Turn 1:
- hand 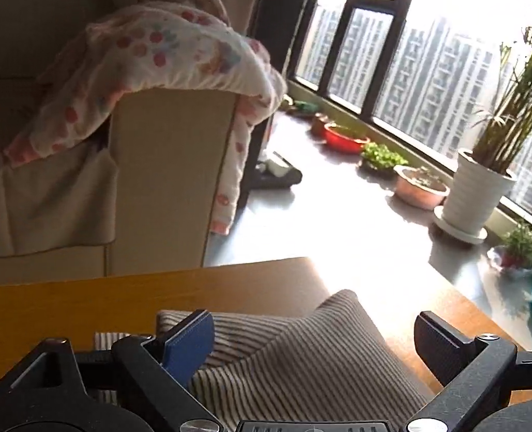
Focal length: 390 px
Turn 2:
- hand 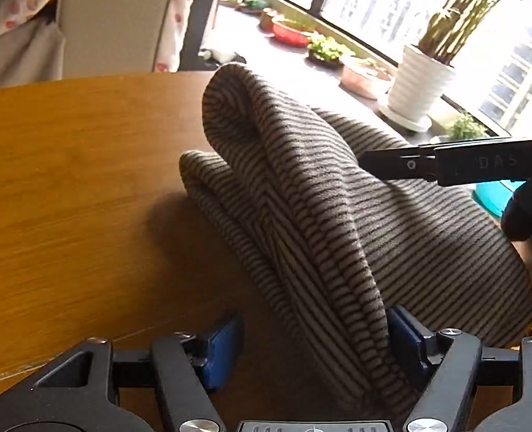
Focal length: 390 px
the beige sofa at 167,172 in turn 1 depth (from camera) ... 73.6 centimetres
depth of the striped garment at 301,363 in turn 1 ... 20.3 centimetres
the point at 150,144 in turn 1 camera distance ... 68.6 centimetres
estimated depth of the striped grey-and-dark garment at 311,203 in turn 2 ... 14.0 centimetres
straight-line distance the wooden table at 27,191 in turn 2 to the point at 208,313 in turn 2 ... 13.7 centimetres
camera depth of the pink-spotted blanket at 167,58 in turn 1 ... 58.5 centimetres
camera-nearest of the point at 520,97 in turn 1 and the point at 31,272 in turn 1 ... The point at 31,272 in turn 1
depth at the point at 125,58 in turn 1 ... 55.8 centimetres
